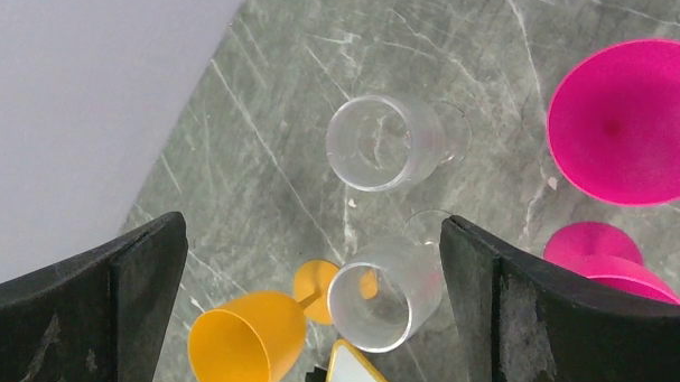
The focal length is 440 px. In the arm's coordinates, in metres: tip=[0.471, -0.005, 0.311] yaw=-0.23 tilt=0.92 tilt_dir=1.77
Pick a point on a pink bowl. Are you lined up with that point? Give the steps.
Pink bowl: at (614, 112)
Where the gripper would land if lowered vertically: (479, 169)
Error right in the picture ≈ 0.102 m
Error up in the picture ≈ 0.047 m
Picture right, in the arm's axes = (cos(yaw), sin(yaw)) = (cos(-0.23), sin(-0.23)) = (0.974, -0.228)
Picture up, in the arm's axes = (-sin(yaw), cos(yaw)) = (0.228, 0.974)
Move = error right × picture right + error up × picture up = 0.102 × (0.974, -0.228) + 0.047 × (0.228, 0.974) = (0.110, 0.023) m
Goal = tip + move = (0.471, -0.005) + (0.110, 0.023) = (0.581, 0.018) m
Distance to move = √(0.110² + 0.023²) = 0.112 m
Lined up (within 0.02 m)? 0.112 ≥ 0.02, so no
